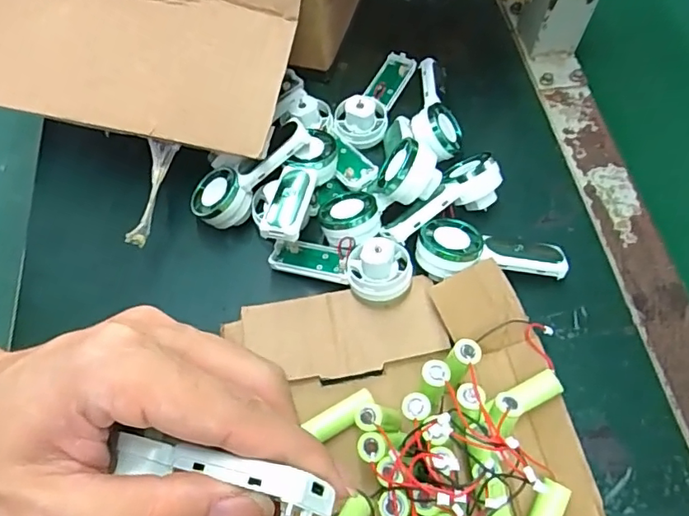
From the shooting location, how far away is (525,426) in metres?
0.31

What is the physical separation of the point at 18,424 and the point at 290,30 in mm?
286

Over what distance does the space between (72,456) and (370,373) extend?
0.620 feet

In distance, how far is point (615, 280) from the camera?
35.4 cm

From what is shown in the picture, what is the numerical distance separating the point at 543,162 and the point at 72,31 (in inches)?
13.74

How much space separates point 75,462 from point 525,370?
23.7 centimetres

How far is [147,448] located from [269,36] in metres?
0.27

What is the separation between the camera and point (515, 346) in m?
0.33

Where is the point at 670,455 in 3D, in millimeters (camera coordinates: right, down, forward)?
(180, 109, 307)

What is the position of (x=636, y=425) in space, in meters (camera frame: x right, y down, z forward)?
(0.165, 0.095, 0.313)

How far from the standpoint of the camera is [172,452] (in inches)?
7.41

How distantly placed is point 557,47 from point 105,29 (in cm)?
34.4

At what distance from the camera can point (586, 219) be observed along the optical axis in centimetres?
38.0

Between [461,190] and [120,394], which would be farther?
[461,190]

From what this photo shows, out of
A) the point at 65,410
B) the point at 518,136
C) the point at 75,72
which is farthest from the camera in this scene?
the point at 518,136

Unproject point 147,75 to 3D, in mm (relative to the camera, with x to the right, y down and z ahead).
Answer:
(-131, -122, 354)

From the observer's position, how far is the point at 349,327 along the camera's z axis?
338 millimetres

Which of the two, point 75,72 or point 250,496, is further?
point 75,72

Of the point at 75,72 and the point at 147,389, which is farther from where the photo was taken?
the point at 75,72

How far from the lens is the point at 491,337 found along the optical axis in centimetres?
32.8

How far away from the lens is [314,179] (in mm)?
354

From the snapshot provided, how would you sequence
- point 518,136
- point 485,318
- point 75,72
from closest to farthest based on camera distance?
point 485,318 → point 75,72 → point 518,136

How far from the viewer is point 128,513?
159 mm
